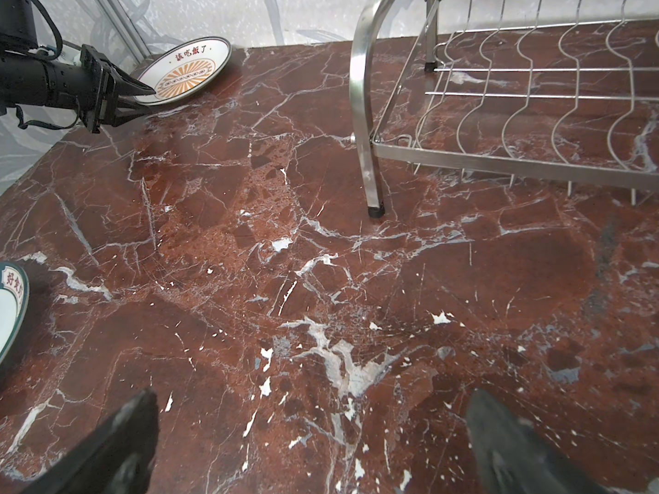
**Question:** Would lining up on the dish rack at column 640, row 123 mean heading right? True or false?
**Answer:** true

**Question:** I want to know how far the dish rack at column 640, row 123 is from the camera. Measure in mm. No need to be exact. Answer in a sentence.
**Answer:** The estimated depth of the dish rack at column 640, row 123 from the camera is 285 millimetres.

